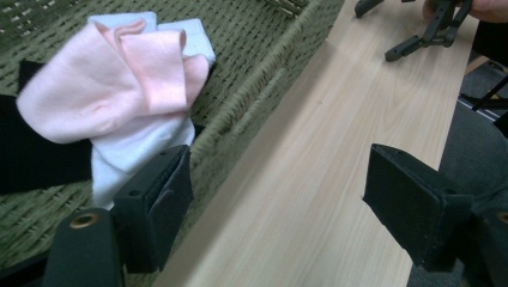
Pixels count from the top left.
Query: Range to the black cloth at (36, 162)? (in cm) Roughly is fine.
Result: around 20cm
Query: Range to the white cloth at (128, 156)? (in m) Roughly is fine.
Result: around 0.18m
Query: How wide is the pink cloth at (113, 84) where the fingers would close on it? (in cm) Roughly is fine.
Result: around 8cm
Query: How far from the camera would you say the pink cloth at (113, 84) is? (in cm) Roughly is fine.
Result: around 19cm
